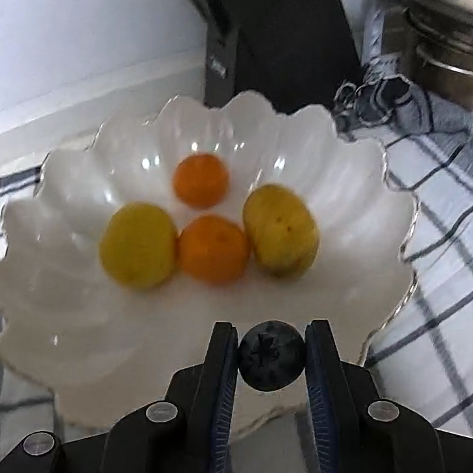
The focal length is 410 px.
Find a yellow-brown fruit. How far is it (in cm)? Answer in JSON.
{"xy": [281, 229], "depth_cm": 27.4}
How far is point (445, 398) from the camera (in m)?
0.225
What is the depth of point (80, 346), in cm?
24.2
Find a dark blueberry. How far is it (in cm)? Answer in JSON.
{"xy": [271, 356], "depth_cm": 11.6}
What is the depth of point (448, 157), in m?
0.374
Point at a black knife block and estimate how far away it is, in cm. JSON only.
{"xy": [278, 8], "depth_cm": 33.3}
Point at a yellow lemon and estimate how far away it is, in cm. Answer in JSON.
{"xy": [138, 244], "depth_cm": 25.6}
